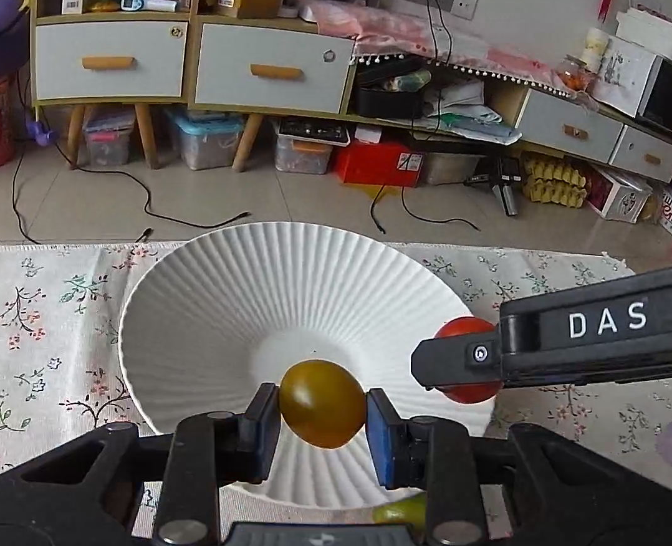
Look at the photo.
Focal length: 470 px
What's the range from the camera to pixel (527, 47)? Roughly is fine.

1355 millimeters

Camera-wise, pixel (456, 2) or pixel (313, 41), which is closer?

pixel (313, 41)

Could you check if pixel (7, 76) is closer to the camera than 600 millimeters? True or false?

false

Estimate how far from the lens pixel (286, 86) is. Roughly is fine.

1028 millimeters

